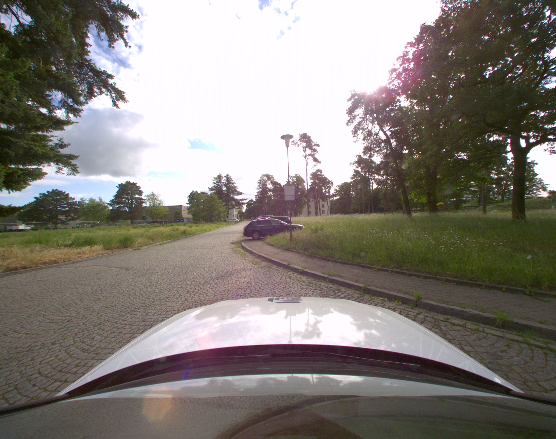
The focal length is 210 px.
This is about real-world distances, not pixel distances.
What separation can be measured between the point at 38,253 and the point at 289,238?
11.5 metres

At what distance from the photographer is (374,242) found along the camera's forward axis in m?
7.35

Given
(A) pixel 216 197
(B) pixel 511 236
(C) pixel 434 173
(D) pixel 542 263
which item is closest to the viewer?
(D) pixel 542 263

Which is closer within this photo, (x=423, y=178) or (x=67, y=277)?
(x=67, y=277)

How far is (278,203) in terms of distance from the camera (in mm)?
73100

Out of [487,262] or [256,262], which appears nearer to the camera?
[487,262]

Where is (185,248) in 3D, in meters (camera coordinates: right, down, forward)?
(-5.42, 1.65, 11.64)

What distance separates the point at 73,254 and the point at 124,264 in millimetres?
4534

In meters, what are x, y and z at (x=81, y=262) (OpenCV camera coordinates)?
(-8.62, 1.87, 8.95)

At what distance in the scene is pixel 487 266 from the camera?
14.5ft

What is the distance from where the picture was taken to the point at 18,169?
8.77 metres

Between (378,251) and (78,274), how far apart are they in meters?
9.06

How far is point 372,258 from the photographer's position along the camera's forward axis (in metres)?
6.01

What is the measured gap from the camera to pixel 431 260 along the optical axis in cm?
529

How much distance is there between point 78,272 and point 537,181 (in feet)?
409

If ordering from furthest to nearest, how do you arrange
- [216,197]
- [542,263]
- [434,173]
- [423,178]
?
[216,197] → [434,173] → [423,178] → [542,263]

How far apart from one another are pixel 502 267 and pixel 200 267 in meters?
7.44

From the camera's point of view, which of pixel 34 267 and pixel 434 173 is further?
pixel 434 173

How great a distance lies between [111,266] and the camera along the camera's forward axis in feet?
24.1

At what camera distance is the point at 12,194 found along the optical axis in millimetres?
8817

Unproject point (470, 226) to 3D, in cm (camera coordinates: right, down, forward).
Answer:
(1010, 46, 1112)

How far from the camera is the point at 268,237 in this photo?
13250mm

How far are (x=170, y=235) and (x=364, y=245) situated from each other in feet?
58.3
